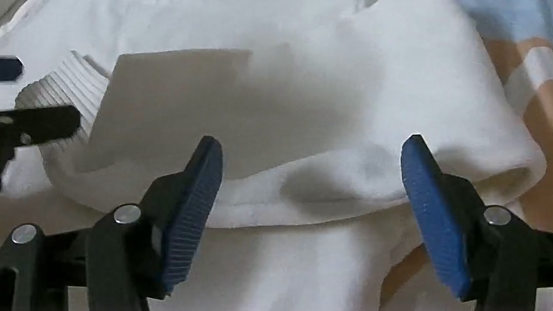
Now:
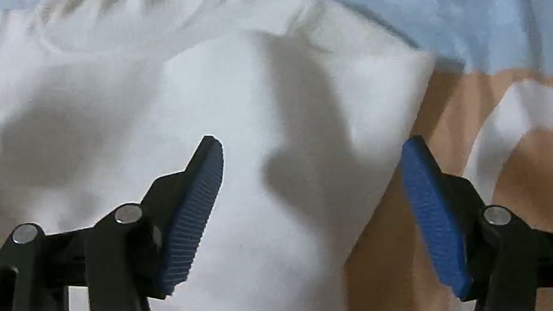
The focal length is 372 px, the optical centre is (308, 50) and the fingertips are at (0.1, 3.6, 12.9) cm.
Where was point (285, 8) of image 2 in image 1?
out of view
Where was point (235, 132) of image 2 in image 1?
[299, 80]
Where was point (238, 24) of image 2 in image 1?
out of view
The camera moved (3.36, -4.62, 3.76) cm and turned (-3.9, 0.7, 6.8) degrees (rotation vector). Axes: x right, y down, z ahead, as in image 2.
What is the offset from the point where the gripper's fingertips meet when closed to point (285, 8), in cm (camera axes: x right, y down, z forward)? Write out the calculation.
Match in image 1: out of view, so can't triangulate
Depth by eye ≈ 20.4 cm
Right of the camera = (x - centre x) × depth / focal length = (285 - 308) × 20.4 / 372 = -1.3 cm
Down from the camera = (y - centre y) × depth / focal length = (8 - 50) × 20.4 / 372 = -2.3 cm
Offset = (right, down, depth) - fingertips = (-1.3, -2.3, 20.4) - (0.1, 3.6, 12.9) = (-1.4, -5.9, 7.5) cm
Between the fingers? no
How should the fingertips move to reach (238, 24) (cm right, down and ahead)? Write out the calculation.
Match in image 1: out of view, so can't triangulate
Depth by eye ≈ 21.1 cm
Right of the camera = (x - centre x) × depth / focal length = (238 - 308) × 21.1 / 372 = -4.0 cm
Down from the camera = (y - centre y) × depth / focal length = (24 - 50) × 21.1 / 372 = -1.5 cm
Offset = (right, down, depth) - fingertips = (-4.0, -1.5, 21.1) - (0.1, 3.6, 12.9) = (-4.1, -5.1, 8.2) cm
Between the fingers? no
